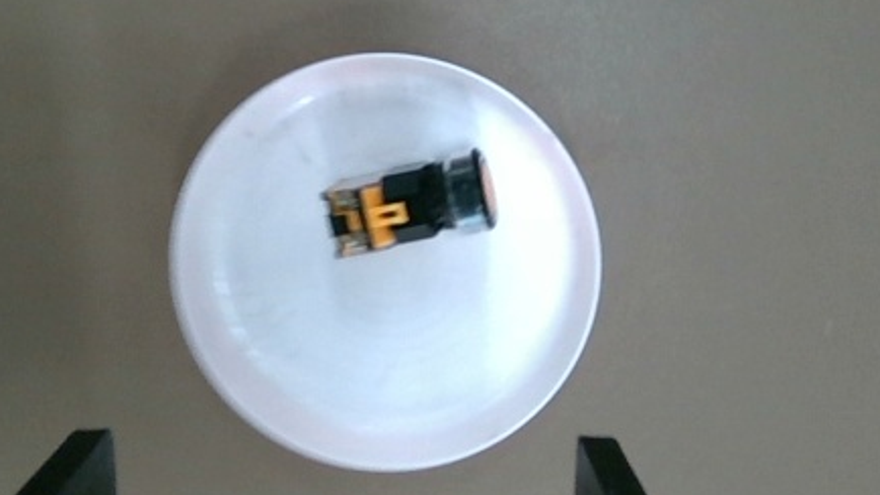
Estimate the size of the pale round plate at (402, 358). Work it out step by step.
Physical span ~ 18.8 cm
Edges: (171, 262), (599, 262)
Span in the image = 599 - 171 = 428 px
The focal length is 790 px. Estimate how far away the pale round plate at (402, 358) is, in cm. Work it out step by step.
Distance from the camera = focal length * physical span / span in the image = 790 * 18.8 / 428 = 34.7 cm
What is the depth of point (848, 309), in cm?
34.8
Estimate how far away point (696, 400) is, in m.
0.36
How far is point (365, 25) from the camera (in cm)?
34.5
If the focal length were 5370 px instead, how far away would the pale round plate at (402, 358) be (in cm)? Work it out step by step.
Distance from the camera = focal length * physical span / span in the image = 5370 * 18.8 / 428 = 235.9 cm
